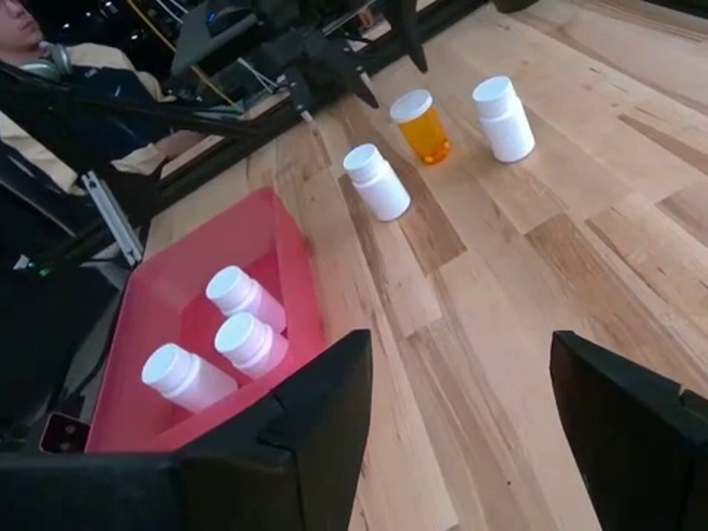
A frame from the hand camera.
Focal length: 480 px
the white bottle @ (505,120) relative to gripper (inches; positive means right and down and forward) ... [2.5, -1.1, 13.7]
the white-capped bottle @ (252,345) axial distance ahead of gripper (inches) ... 8.6
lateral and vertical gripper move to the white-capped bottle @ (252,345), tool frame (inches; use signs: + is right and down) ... [-5.3, 4.9]
